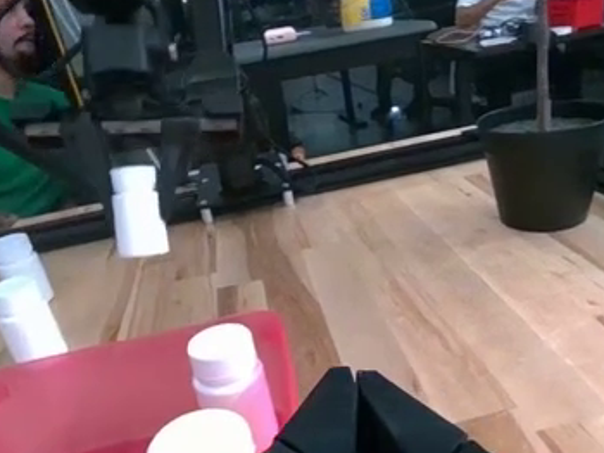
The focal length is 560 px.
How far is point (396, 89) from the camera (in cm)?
354.3
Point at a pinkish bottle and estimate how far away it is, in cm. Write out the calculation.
Pixel: (226, 369)
Edge pixels: (197, 399), (267, 382)
Span in pixels = √((267 - 197)² + (399 - 382)²) = 72 px
Actual span ≈ 4.1 cm
Depth = focal length × actual span / span in pixels = 560 × 4.1 / 72 = 31.9 cm
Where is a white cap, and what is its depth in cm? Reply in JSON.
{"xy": [201, 450], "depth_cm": 23.8}
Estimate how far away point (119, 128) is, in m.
0.45
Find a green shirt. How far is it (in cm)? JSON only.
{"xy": [16, 177], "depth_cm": 131.2}
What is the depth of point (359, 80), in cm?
358.8
